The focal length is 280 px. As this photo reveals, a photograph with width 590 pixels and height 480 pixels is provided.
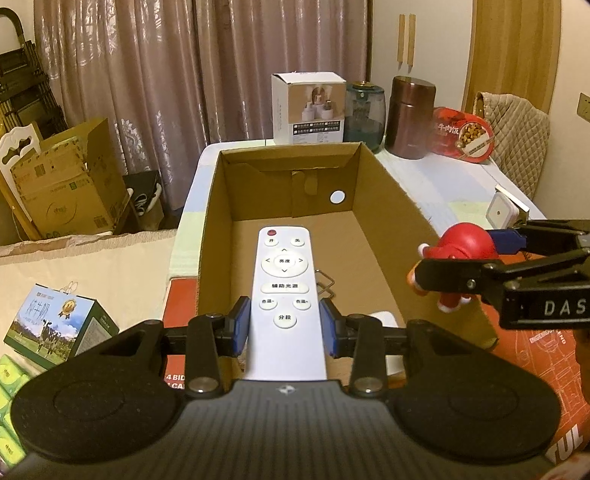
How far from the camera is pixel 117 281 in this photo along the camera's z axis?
691 mm

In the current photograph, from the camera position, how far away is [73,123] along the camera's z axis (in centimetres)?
120.8

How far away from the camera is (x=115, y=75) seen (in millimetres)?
1085

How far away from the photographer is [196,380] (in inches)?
2.42

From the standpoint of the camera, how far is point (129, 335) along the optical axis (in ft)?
0.26

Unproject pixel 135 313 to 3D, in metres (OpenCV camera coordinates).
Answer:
(-0.399, 0.188, 0.614)

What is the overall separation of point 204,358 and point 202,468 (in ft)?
0.13

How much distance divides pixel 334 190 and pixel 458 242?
296mm

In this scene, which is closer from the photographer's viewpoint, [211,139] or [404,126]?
[404,126]

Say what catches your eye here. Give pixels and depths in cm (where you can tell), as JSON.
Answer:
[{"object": "metal clip", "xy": [325, 286], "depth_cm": 36.1}, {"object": "open cardboard box", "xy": [385, 184], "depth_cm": 33.9}, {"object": "green glass jar", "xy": [364, 116]}, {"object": "white remote control", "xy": [285, 294], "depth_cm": 15.5}, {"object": "red food pack", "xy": [464, 135], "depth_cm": 61.6}, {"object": "brown canister", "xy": [411, 118], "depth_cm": 57.9}]

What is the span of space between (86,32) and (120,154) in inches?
31.91

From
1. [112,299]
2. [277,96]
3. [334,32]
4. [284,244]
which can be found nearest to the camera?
[284,244]

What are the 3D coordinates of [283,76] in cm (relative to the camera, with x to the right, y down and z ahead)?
(-2.3, -34.5, 52.6)

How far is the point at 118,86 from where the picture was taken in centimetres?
113.3

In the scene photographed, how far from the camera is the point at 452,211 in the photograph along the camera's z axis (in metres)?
0.49

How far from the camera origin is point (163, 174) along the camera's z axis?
5.152 feet

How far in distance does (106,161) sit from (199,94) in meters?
0.64

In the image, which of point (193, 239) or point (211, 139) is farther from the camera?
point (211, 139)
